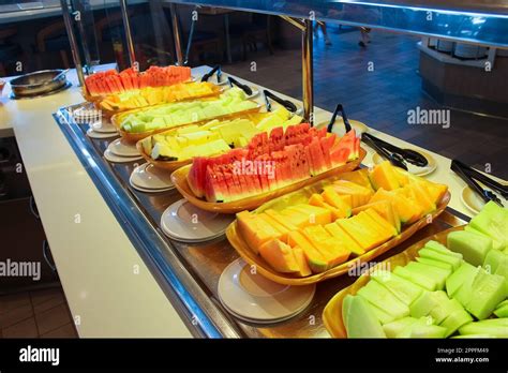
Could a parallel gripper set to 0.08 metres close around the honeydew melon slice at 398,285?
Yep.
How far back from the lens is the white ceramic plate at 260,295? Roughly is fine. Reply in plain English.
From the lens, the white ceramic plate at 260,295 is about 1.3 metres away.
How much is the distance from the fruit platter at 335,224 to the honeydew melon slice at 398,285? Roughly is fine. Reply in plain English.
Going straight from the fruit platter at 335,224 to the honeydew melon slice at 398,285 covers 0.2 metres.
